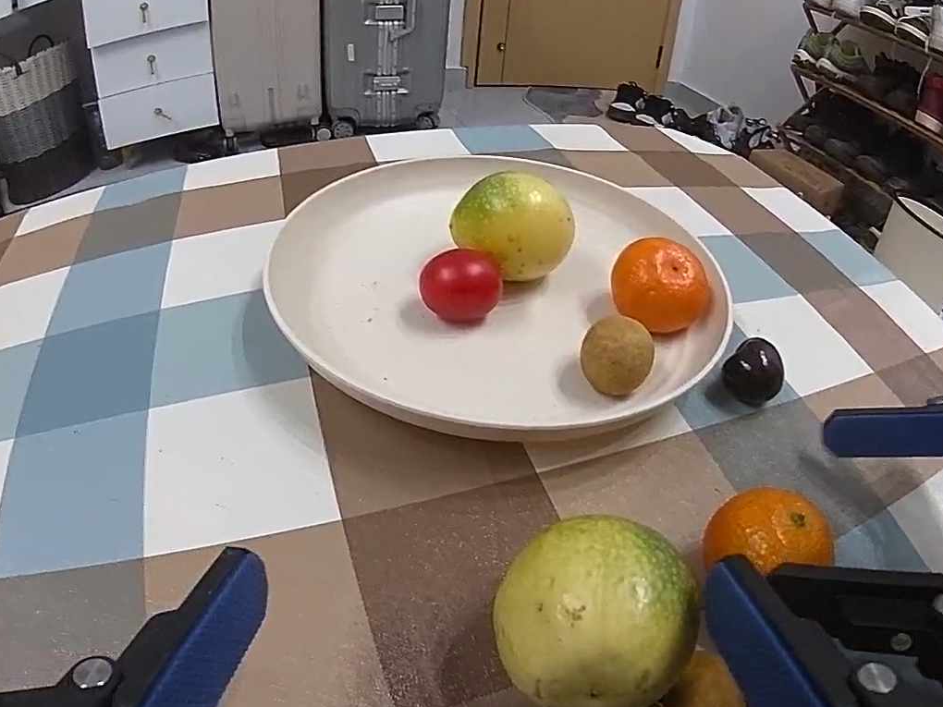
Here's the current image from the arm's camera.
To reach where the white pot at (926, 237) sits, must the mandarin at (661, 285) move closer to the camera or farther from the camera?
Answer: Farther.
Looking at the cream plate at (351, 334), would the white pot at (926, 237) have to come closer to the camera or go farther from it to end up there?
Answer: Closer.
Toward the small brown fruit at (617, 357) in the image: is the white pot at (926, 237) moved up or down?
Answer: Down.
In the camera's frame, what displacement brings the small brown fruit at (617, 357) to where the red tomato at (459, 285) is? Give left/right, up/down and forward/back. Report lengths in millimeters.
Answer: Left: 56 millimetres, up: 29 millimetres, forward: 20 millimetres.
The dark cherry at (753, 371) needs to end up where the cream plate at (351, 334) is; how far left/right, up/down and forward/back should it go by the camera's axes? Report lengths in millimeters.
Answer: Left: 159 millimetres, up: 15 millimetres, forward: 16 millimetres.
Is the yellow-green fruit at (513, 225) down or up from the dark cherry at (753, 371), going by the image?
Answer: Up.
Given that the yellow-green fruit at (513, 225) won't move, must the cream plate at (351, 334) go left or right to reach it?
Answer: Right.
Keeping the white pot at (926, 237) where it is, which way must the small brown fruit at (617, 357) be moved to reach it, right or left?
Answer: Right.
